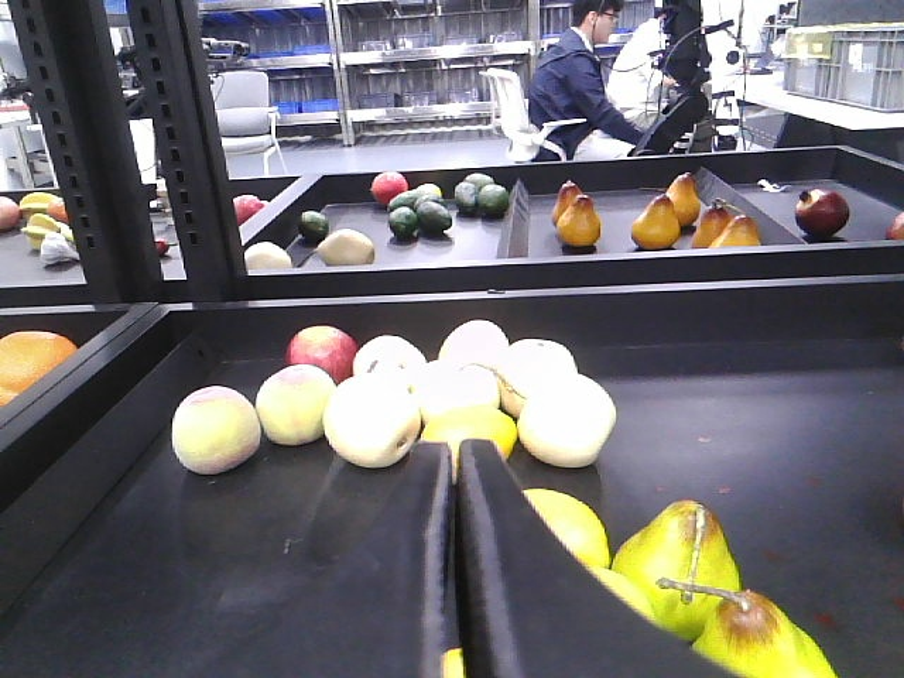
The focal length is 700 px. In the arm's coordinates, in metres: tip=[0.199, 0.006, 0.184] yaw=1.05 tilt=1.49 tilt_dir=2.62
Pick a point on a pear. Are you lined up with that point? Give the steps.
Pear: at (678, 558)
Spot straight below the gripper: below the picture
Gap right in the picture ≈ 0.130 m
Gap up in the picture ≈ 0.205 m
Picture right, in the arm's axes = (cos(yaw), sin(yaw)) = (cos(1.05), sin(1.05)) = (0.498, 0.867)
Picture up, in the arm's axes = (-sin(yaw), cos(yaw)) = (-0.867, 0.498)
Move = gap right × picture right + gap up × picture up = 0.130 × (0.498, 0.867) + 0.205 × (-0.867, 0.498) = (-0.113, 0.215) m
Target = tip + move = (0.199, 0.006) + (-0.113, 0.215) = (0.086, 0.221) m
Distance to move = √((-0.113)² + 0.215²) = 0.243 m
Lined up (within 0.02 m)? 0.243 ≥ 0.02, so no
